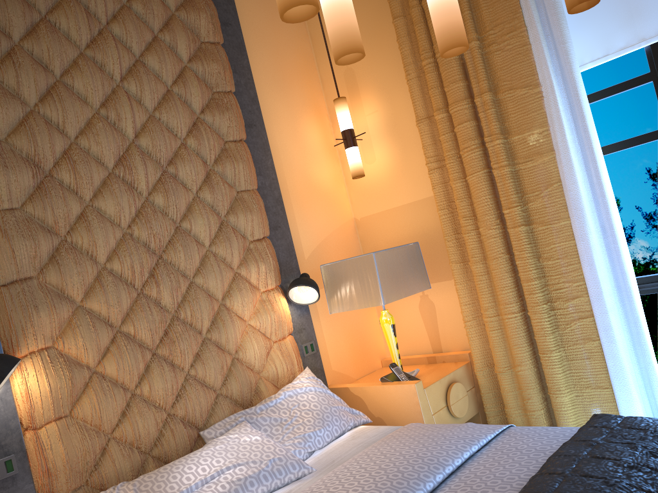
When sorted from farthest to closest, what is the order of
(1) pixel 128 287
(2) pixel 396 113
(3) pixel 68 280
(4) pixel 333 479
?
1. (2) pixel 396 113
2. (1) pixel 128 287
3. (3) pixel 68 280
4. (4) pixel 333 479

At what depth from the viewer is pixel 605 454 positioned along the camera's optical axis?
72.6 inches

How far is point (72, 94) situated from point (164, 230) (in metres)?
0.74

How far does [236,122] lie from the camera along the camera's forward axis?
10.8 feet

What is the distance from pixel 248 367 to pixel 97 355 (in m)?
0.84

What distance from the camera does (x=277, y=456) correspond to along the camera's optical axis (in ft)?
8.09

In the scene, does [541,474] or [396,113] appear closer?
[541,474]

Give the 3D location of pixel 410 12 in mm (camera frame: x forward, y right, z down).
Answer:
(3305, 472, -1428)

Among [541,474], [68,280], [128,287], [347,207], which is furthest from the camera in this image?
[347,207]

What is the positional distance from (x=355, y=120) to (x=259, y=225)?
1166mm

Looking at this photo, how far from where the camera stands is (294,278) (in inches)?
136

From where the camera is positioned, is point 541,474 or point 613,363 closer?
point 541,474

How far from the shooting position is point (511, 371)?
3222 millimetres

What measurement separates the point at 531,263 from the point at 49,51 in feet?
8.44

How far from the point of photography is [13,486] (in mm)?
2172

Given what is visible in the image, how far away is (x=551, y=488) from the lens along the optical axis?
5.54ft

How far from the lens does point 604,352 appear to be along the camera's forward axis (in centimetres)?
291

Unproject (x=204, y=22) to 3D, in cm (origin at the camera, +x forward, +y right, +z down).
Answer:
(324, -71, -135)

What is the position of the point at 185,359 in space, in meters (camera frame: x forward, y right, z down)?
(2.77, -0.70, 0.49)

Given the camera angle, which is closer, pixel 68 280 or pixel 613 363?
pixel 68 280

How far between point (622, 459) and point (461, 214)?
173 centimetres

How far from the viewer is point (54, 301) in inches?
93.2

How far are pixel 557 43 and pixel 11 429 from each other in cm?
305
